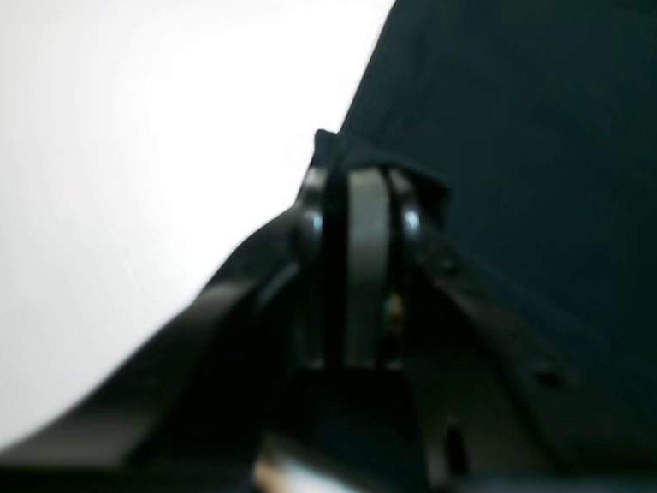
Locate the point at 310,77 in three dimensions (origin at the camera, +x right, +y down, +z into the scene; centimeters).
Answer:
(-0.9, -9.2, 25.0)

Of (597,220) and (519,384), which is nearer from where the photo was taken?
(519,384)

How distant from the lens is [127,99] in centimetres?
22.8

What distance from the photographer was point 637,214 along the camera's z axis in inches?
10.01

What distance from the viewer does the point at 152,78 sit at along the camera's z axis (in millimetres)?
234

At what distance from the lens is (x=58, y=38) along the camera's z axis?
0.765 ft

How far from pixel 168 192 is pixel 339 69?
0.114m

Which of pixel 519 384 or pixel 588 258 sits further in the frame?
pixel 588 258

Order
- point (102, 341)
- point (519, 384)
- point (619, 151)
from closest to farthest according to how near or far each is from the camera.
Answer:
point (519, 384)
point (102, 341)
point (619, 151)

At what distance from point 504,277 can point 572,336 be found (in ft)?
0.142

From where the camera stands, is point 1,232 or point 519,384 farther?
point 1,232

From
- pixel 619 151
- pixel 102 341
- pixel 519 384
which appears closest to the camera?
pixel 519 384

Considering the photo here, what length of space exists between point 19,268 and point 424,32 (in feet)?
0.798

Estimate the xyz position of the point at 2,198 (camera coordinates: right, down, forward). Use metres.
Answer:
(-0.141, -0.021, 0.205)

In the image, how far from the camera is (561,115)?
10.57 inches

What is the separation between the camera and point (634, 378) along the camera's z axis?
22.2 cm

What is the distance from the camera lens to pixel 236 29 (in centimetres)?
25.2

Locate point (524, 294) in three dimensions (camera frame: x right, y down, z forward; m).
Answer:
(0.097, 0.024, 0.227)

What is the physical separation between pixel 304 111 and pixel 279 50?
1.60 inches

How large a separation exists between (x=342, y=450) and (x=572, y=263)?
0.490ft

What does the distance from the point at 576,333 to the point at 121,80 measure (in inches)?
10.12

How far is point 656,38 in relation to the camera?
30.6 cm

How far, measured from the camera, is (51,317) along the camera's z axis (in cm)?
19.3
